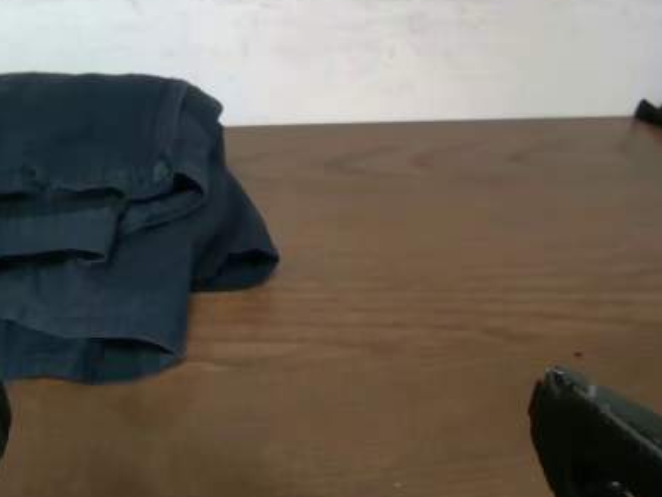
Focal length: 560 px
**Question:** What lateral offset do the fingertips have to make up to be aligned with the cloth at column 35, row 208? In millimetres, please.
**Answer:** 157 to the left

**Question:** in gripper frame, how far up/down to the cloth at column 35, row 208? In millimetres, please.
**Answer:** 92 down

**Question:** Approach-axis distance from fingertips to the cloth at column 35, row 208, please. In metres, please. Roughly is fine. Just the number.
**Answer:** 0.26

